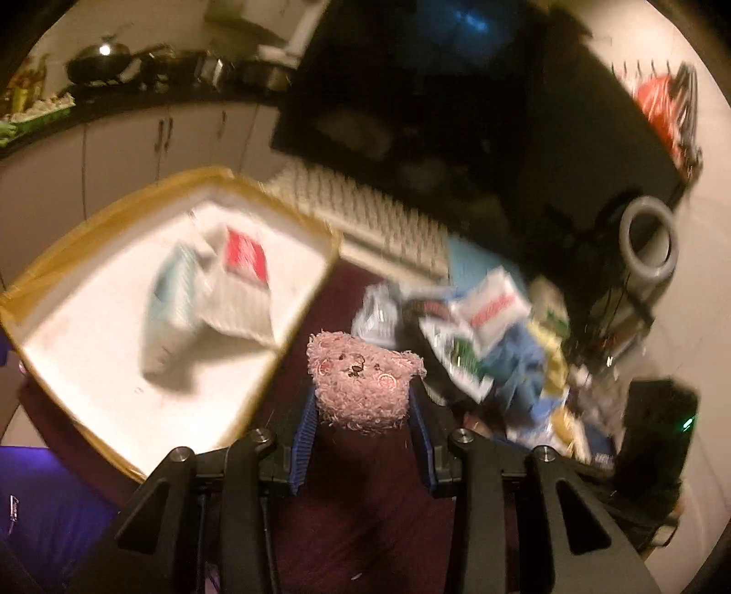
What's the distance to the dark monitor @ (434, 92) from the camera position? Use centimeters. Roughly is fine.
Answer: About 31 centimeters from the camera.
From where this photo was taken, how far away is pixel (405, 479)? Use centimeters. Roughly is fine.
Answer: About 17 centimeters.
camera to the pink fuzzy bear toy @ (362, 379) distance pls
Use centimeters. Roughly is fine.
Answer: 11 centimeters.
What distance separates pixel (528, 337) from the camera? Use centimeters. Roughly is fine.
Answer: Maybe 26 centimeters.
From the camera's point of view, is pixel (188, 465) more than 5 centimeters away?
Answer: Yes.
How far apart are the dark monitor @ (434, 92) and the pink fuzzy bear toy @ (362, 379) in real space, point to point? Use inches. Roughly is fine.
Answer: That's roughly 16 inches.
